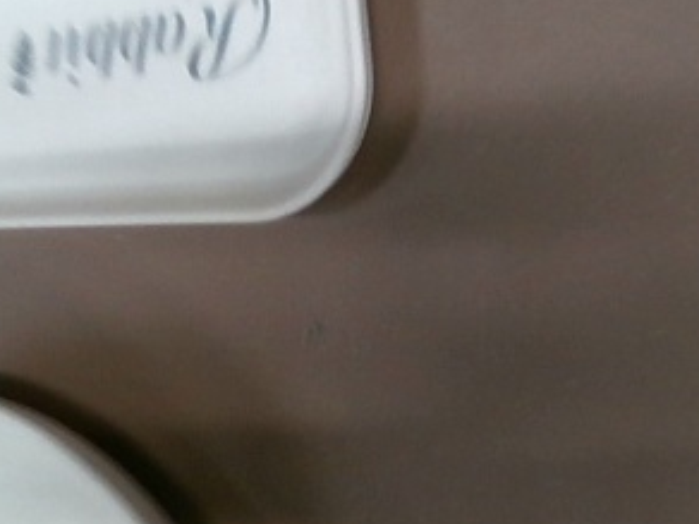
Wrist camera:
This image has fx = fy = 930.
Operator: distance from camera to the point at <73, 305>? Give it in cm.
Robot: Looks like 28.3 centimetres.
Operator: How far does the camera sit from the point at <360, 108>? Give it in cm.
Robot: Looks like 22.1 centimetres.
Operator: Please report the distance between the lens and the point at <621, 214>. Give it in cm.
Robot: Maybe 20.6 centimetres.
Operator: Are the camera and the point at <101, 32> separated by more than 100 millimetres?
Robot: Yes.
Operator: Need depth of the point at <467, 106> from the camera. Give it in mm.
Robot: Looks like 215 millimetres.
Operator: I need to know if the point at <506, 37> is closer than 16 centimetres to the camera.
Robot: No.
